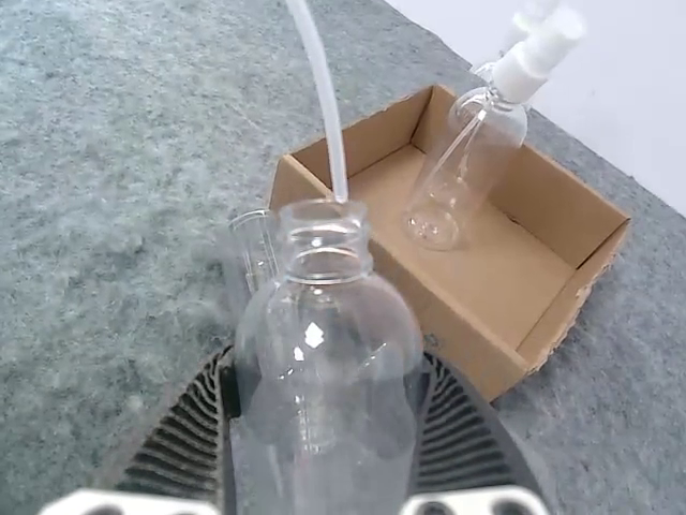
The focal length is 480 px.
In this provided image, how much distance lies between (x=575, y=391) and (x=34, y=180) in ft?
1.036

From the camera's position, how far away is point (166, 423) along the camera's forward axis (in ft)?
0.300

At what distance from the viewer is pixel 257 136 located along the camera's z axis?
1.084ft

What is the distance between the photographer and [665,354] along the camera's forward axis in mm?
307

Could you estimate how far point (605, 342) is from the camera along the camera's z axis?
0.298 metres

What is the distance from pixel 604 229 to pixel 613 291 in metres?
0.048

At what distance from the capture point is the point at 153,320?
0.755ft

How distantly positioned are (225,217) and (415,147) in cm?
16.3

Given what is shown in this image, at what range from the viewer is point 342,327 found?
0.373ft

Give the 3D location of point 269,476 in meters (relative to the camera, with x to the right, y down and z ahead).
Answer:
(-0.021, 0.053, 0.118)

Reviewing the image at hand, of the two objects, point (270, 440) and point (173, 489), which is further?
point (270, 440)

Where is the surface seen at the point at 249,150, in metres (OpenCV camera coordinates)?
(-0.069, -0.071, 0.320)

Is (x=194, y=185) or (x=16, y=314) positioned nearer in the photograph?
(x=16, y=314)

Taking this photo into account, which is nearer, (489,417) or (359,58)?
(489,417)

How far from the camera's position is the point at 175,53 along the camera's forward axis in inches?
14.23

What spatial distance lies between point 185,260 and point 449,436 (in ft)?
0.646

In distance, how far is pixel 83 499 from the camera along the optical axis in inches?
2.83
